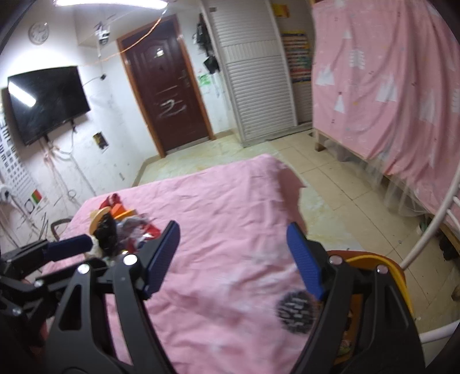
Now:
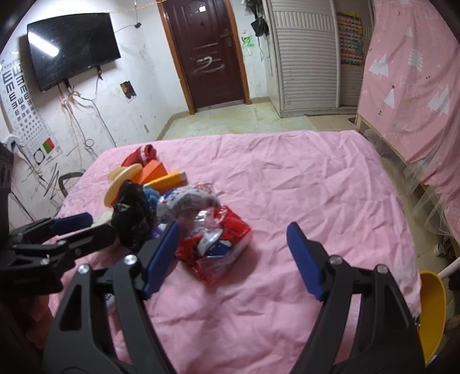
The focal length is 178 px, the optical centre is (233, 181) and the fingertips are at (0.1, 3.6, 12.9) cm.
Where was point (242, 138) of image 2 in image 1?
[172, 181]
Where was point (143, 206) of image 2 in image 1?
[114, 230]
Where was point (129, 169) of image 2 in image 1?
[103, 210]
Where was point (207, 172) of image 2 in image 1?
[149, 207]
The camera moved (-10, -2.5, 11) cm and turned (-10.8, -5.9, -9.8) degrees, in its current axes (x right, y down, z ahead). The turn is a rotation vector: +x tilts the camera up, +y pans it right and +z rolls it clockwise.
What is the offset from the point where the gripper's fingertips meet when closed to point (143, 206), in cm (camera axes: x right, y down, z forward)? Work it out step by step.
Same point in image 1: (114, 230)
Lens distortion: too large to triangulate
Depth by eye ≈ 15.3 cm
Right of the camera ≈ -8.6 cm
Down from the camera ≈ 2.5 cm
From the fingertips = (right, down, depth) − fingertips = (-8.6, 2.5, 15.3) − (0.1, 3.6, 12.9) = (-8.7, -1.1, 2.4) cm
Between the fingers? no
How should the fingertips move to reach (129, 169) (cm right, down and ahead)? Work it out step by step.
Same point in image 1: (103, 210)
Lens distortion: too large to triangulate
Depth by eye ≈ 19.5 cm
Right of the camera ≈ -13.0 cm
Down from the camera ≈ -1.5 cm
From the fingertips = (right, down, depth) − fingertips = (-13.0, -1.5, 19.5) − (0.1, 3.6, 12.9) = (-13.1, -5.1, 6.6) cm
Between the fingers? no
